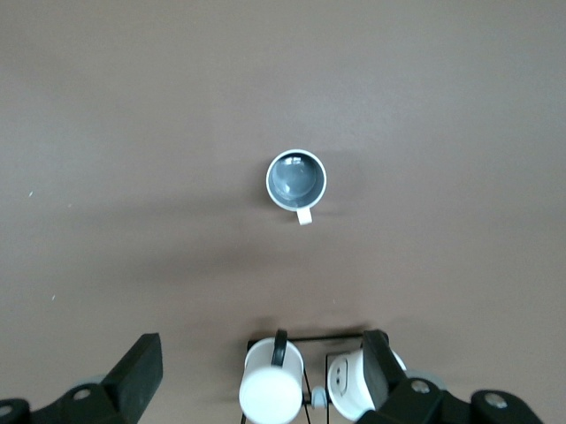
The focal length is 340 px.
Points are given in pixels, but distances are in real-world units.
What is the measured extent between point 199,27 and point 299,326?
0.517 metres

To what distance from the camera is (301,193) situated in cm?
55.0

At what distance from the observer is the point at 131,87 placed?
53.7 cm

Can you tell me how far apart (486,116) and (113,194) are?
0.619 meters

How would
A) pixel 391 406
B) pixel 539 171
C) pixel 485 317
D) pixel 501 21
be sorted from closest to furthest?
pixel 391 406, pixel 501 21, pixel 539 171, pixel 485 317

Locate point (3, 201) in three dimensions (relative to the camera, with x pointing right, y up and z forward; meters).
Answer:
(-0.476, 0.020, 0.574)

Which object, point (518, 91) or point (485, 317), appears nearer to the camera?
point (518, 91)

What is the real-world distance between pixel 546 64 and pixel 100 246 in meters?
0.777

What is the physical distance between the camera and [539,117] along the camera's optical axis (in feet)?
1.756

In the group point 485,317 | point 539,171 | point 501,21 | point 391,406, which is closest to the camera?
point 391,406

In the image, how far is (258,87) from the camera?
0.535 metres

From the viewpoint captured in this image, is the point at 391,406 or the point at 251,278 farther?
the point at 251,278

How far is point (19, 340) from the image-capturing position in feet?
2.036

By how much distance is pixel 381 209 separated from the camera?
0.567 m

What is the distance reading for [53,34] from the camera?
52.5cm

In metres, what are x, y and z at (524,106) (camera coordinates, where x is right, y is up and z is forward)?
(0.377, 0.168, 0.532)

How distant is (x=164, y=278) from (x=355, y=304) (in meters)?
0.336

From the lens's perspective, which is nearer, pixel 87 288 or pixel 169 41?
pixel 169 41

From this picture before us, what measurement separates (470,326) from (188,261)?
0.507 metres

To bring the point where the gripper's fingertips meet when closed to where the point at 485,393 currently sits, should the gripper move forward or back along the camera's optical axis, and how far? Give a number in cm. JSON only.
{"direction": "back", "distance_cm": 6.4}

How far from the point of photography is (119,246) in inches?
23.05

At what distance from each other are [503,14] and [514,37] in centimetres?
3.8

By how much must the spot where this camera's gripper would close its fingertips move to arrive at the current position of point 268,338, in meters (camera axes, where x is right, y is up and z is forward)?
(-0.016, -0.143, 0.389)

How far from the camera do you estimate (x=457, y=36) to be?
0.516 metres

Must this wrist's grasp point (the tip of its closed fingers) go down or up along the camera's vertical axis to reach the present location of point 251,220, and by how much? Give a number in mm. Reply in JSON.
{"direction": "up", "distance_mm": 48}

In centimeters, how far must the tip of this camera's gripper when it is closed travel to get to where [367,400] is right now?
36.5

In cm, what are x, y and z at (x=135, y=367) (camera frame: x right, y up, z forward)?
(-5.4, -5.6, 12.4)
